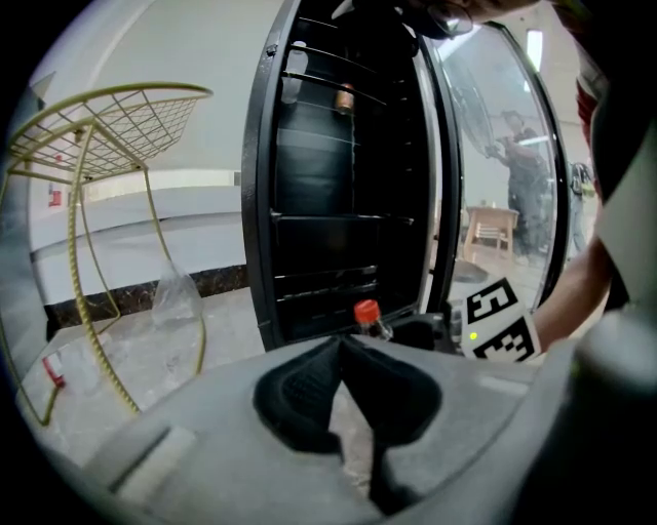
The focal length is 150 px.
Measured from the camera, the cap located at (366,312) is 172 mm away.
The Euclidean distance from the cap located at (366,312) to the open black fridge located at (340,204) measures 461 mm.
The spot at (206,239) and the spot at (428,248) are 686 mm apart.
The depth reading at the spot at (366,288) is 442 mm.
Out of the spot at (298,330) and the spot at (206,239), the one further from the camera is the spot at (206,239).
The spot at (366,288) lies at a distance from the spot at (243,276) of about 477 mm.
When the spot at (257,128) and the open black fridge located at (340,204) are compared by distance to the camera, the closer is the spot at (257,128).
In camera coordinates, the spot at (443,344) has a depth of 141 mm.
